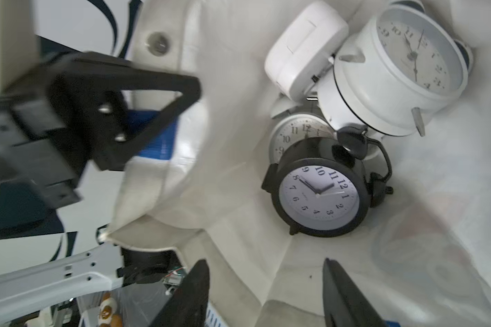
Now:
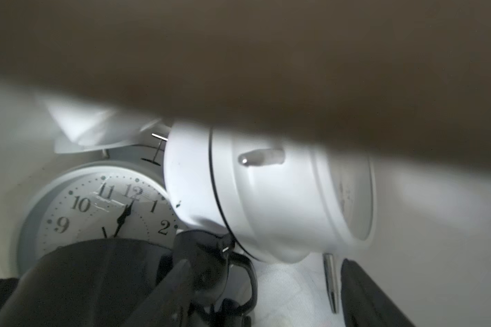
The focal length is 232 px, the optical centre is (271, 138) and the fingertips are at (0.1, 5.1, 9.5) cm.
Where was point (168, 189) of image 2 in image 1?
[324, 114]
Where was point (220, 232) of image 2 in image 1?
[358, 126]
